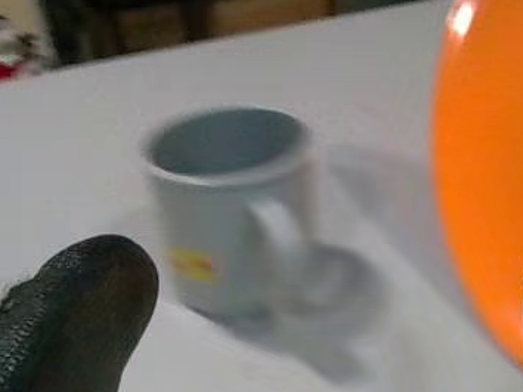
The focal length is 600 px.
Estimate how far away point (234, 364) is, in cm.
27.4
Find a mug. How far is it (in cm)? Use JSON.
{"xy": [234, 268], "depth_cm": 27.8}
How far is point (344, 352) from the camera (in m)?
0.276
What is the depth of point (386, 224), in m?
0.359
